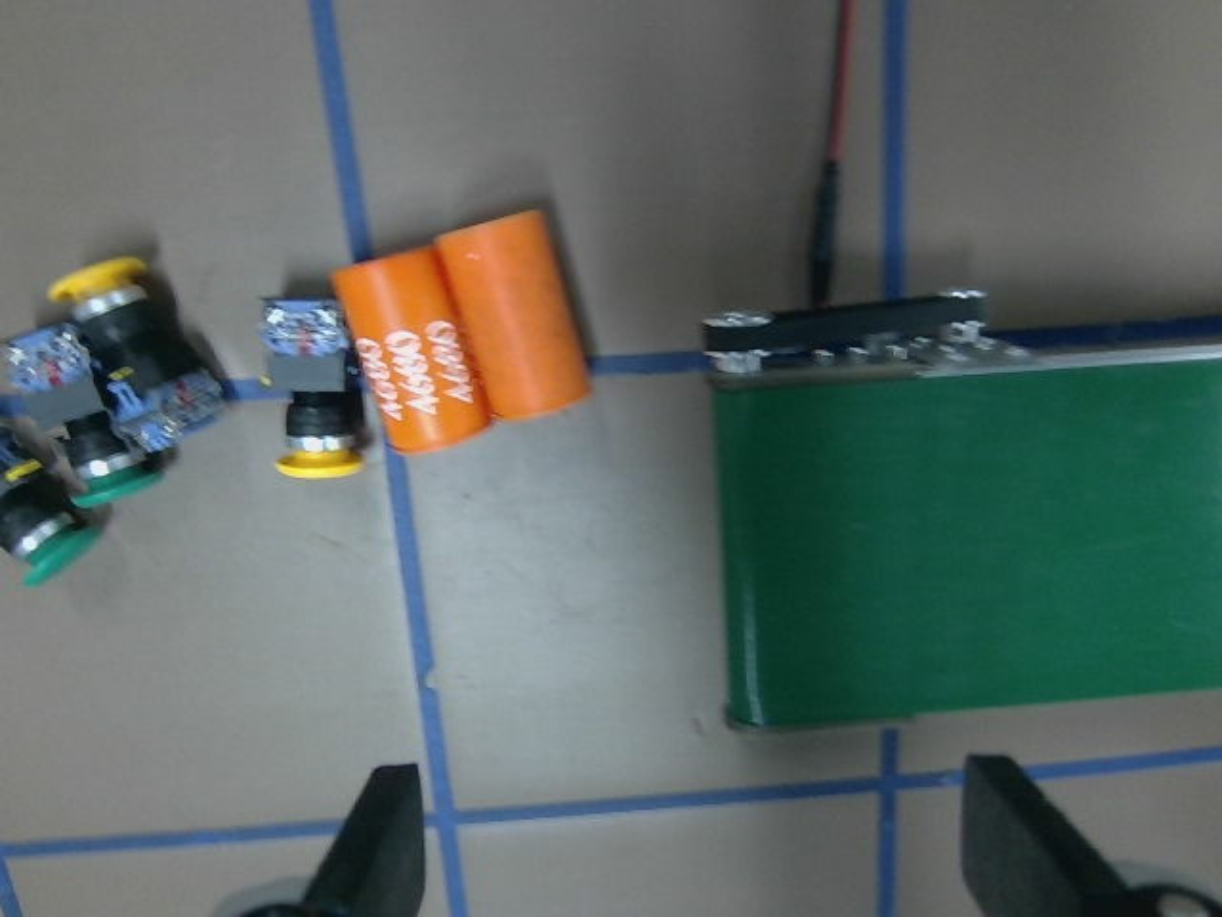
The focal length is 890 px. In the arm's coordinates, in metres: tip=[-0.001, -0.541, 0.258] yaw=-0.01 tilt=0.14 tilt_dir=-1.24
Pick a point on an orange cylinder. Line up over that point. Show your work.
Orange cylinder: at (503, 272)
Going straight down, the gripper lands at: (617, 443)
Offset right in the picture ≈ -0.047 m
Offset up in the picture ≈ 0.083 m
Picture right, in the arm's axes = (cos(yaw), sin(yaw)) = (cos(-0.01), sin(-0.01)) = (1.000, -0.010)
Picture up, in the arm's axes = (-sin(yaw), cos(yaw)) = (0.010, 1.000)
Move = offset right × picture right + offset up × picture up = -0.047 × (1.000, -0.010) + 0.083 × (0.010, 1.000) = (-0.046, 0.083) m
New position = tip + move = (-0.001, -0.541) + (-0.046, 0.083) = (-0.047, -0.458) m
Length of the move = √((-0.046)² + 0.083²) = 0.095 m
Lined up to begin with (within 0.02 m)? 0.095 ≥ 0.02, so no
